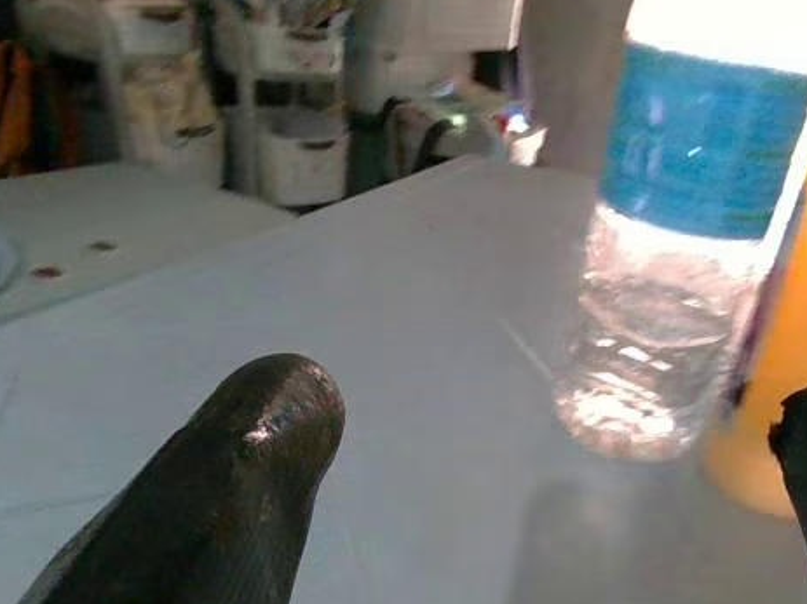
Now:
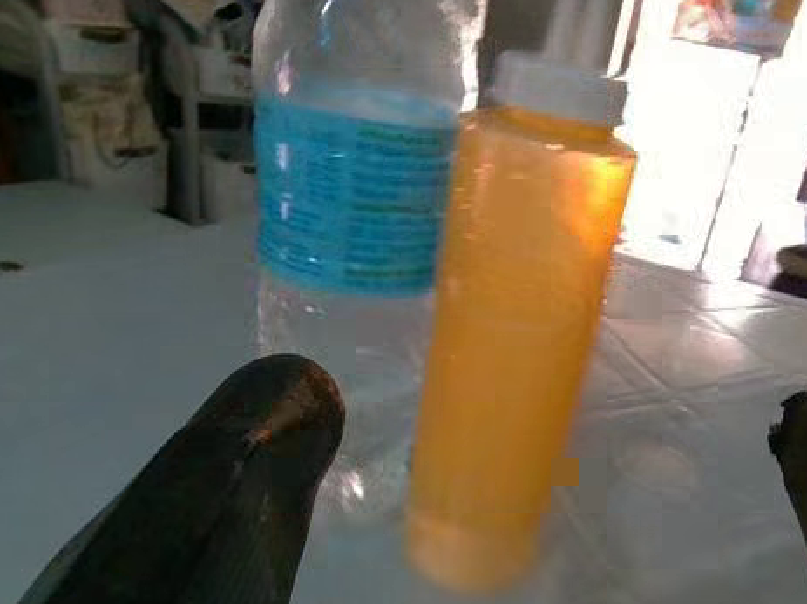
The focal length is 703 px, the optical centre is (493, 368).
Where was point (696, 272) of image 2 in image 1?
hidden
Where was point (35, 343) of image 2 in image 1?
[293, 305]
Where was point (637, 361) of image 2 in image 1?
hidden
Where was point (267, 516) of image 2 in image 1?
on the gripper
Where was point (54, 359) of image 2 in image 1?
[319, 318]
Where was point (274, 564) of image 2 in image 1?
on the gripper
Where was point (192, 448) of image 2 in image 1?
on the gripper
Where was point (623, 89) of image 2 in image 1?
out of view
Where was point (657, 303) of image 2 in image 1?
hidden
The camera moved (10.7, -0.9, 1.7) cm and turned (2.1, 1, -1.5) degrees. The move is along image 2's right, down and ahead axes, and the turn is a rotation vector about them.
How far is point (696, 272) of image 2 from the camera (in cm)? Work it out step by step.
In image 1: hidden, so can't triangulate
Estimated depth ~ 65.0 cm
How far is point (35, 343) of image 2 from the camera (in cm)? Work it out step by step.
In image 1: (293, 305)
Lens distortion: small
Corrected for the turn = (293, 305) rotated by (-2.1, -1, 1.5) degrees = (282, 325)
Disparity in x = 282 - 35 = 247 px
Pixels from centre = 282 - 493 = -211 px
Depth = (focal length * move right - pixels from centre * move ahead) / disparity = (703 * 10.7 - (-211) * 1.7) / 247 = (7522.1 - (-358.7)) / 247 = 7880.8 / 247 = 31.9 cm
